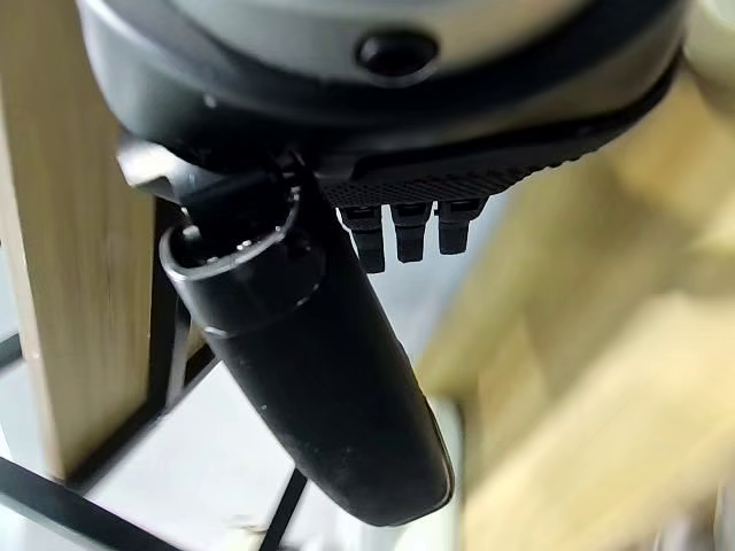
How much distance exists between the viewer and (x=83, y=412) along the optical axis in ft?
0.94

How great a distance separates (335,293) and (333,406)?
0.97 inches

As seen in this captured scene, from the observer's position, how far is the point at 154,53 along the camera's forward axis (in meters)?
0.05

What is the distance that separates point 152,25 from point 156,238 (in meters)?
0.25

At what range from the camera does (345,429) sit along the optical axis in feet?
0.24

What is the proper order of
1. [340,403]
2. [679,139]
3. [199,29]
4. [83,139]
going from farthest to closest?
[679,139], [83,139], [340,403], [199,29]

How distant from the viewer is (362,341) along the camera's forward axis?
7.0cm

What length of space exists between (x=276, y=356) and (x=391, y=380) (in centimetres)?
2.6

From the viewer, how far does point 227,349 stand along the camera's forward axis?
0.209 feet

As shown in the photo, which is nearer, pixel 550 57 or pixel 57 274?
pixel 550 57

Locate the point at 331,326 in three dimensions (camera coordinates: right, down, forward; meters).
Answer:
(-0.007, 0.008, 0.066)

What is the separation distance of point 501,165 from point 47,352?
11.34 inches

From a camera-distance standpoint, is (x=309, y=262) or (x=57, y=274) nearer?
(x=309, y=262)

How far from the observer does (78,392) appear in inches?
10.56

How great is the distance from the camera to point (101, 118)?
18.0 cm

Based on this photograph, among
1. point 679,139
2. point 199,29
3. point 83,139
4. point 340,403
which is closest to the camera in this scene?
point 199,29

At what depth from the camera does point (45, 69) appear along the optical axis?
0.15 m

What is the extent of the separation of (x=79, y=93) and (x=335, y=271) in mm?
188

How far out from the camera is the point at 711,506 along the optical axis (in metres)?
0.15

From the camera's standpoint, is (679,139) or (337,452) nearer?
(337,452)

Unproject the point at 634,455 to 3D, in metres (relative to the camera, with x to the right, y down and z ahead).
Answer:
(0.153, 0.097, 0.198)

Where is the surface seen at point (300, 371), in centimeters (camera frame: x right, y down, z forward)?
(-1.3, 1.7, 6.7)

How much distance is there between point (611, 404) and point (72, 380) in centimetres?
37.7
